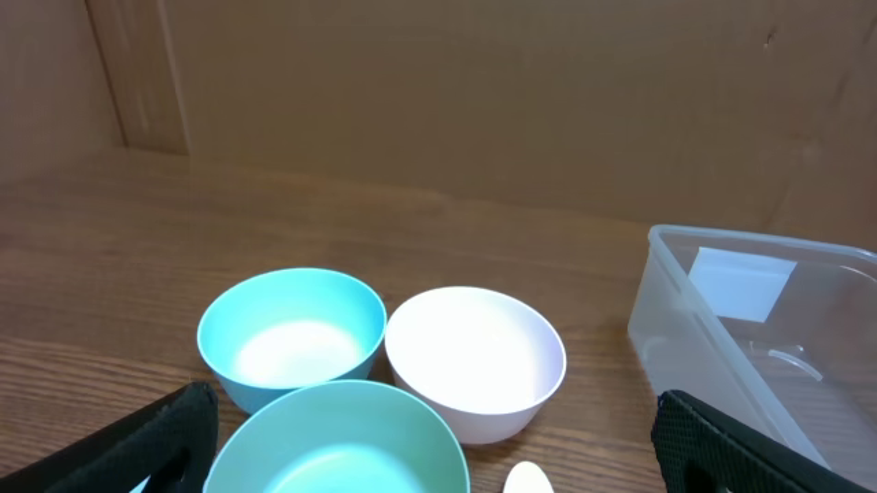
Input: Distance from the jaw tips to the blue bowl seen at (348,436) along the approach axis, in centimeters?
Output: 11.2
Input: Distance from the jaw tips to the container seen at (476,355) along the approach axis, in centimeters?
Output: 20.0
Input: need to line up on the blue bowl seen at (348,436), how much each way
Report lengths in centimeters. Count right and down as positive.
Output: [-5.3, +13.9]
Input: How far must I translate sideways so my jaws align with the container seen at (476,355), in centimeters? Use signs: + is right.
Output: +2.8
